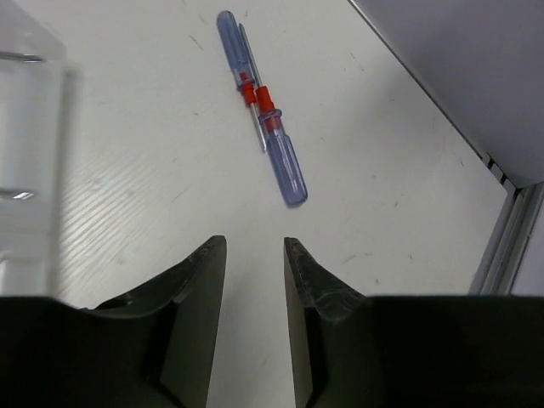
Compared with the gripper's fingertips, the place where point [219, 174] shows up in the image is higher.
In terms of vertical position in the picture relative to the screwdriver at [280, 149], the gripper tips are further down.
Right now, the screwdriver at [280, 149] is 14.4 cm from the gripper tips.
